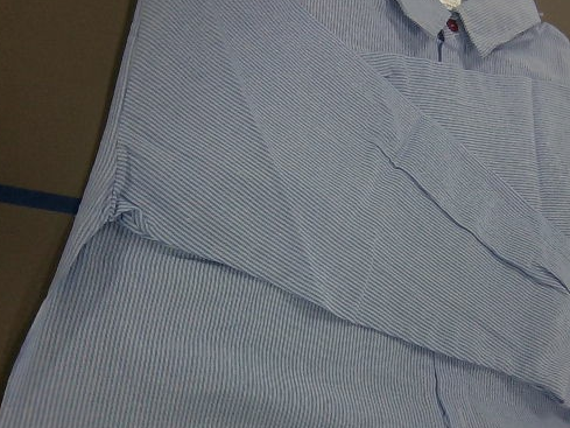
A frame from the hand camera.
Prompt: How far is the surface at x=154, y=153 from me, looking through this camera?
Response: about 33.7 centimeters

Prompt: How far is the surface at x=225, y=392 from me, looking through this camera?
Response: about 31.0 centimeters

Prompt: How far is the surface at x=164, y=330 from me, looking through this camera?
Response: about 30.9 centimeters

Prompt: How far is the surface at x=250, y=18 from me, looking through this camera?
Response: about 39.4 centimeters

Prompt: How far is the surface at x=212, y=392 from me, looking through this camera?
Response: about 30.8 centimeters

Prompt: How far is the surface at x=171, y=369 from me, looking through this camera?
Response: about 30.4 centimeters

